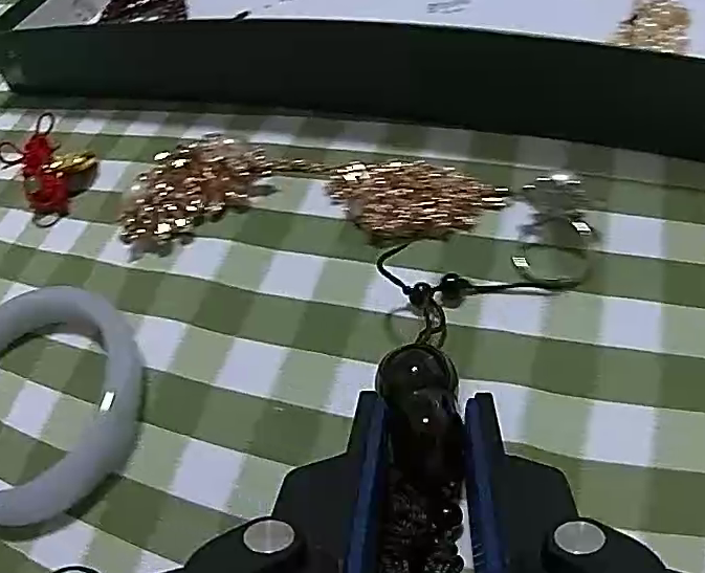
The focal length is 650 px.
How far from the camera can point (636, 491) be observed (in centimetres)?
11.8

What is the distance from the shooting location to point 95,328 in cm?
17.0

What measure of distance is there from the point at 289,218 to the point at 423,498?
96mm

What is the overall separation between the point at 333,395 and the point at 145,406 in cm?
4.8

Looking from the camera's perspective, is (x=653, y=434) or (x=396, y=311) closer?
(x=653, y=434)

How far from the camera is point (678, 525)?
11.1 cm

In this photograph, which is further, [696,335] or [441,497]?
[696,335]

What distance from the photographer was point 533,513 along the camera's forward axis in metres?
0.08

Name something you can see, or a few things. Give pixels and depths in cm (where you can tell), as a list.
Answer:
- white bangle (35, 405)
- dark bead pendant (420, 405): 11.9 cm
- dark beaded strand (148, 0)
- shallow dark green tray (406, 70): 18.7 cm
- silver ring (556, 233)
- red knotted charm (48, 170): 21.2 cm

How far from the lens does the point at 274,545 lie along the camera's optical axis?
2.93 inches

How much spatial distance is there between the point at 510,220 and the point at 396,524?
0.09 m

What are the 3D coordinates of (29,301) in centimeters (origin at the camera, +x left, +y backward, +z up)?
(9.7, -17.6, -0.5)

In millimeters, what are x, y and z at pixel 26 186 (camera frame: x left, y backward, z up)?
(120, -214, 35)

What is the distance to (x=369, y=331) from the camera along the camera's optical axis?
15.6 cm

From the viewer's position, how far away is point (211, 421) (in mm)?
148

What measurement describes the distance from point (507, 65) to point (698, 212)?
68 millimetres

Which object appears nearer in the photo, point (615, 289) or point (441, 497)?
point (441, 497)

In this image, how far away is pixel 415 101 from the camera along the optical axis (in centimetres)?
19.7
